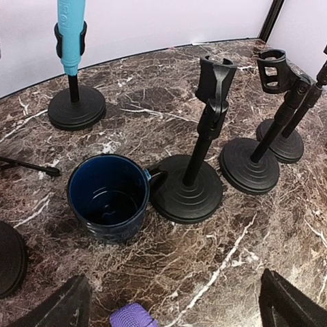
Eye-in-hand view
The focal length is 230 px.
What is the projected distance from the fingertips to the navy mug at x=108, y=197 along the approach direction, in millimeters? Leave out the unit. 196
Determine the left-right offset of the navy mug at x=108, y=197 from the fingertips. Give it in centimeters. left 8.6
